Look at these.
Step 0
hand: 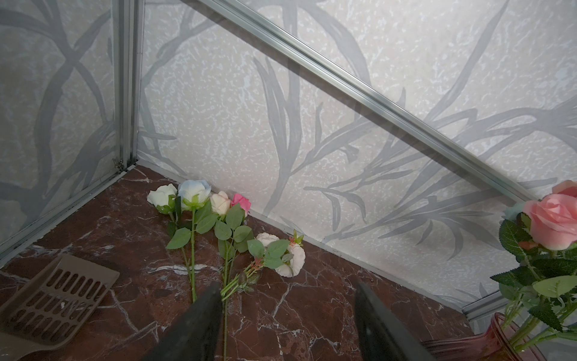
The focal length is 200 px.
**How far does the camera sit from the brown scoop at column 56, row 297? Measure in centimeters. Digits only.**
28.8

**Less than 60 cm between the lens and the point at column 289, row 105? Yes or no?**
Yes.

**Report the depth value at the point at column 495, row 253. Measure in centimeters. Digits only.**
60.3

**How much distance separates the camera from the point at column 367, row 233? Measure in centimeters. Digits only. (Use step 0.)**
61.3

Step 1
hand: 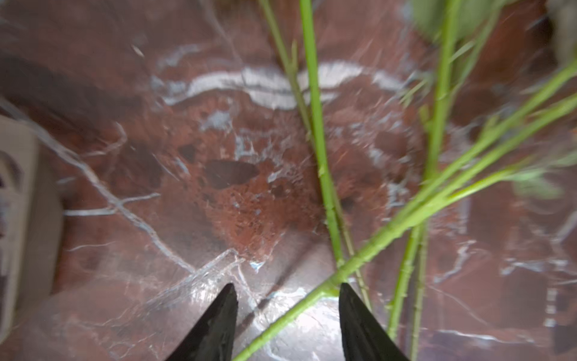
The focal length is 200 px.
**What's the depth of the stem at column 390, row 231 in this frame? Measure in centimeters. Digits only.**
11.9

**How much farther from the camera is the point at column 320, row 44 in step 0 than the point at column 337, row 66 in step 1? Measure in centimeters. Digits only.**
27.1

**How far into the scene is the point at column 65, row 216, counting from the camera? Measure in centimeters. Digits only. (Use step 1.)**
10.3

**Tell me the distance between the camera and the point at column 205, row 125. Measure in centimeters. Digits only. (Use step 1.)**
10.3

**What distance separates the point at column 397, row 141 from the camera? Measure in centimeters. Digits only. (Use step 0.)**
45.8

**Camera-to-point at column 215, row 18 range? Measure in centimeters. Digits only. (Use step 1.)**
9.7

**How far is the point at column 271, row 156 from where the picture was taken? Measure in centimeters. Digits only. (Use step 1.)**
10.8

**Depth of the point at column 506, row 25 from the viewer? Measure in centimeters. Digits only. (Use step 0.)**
33.6

